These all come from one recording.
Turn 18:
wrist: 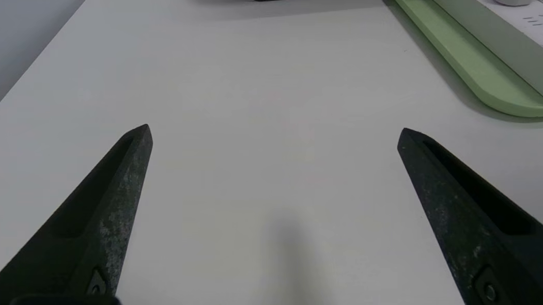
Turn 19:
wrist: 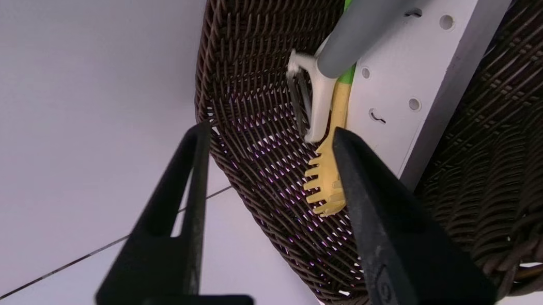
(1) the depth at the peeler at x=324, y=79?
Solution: 7.9in
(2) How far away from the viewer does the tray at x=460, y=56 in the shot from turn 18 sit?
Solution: 12.4in
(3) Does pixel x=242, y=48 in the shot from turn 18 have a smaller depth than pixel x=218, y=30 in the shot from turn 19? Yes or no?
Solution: No
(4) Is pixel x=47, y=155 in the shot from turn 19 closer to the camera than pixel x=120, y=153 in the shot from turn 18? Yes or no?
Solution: No
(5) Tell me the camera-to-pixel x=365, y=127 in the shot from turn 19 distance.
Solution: 8.0in
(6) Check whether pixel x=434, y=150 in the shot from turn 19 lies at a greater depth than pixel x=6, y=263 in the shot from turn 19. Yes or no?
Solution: No
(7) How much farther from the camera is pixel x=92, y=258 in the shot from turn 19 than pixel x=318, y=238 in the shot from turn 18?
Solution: 8.4in
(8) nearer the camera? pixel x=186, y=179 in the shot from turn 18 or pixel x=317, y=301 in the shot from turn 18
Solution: Pixel x=317, y=301 in the shot from turn 18
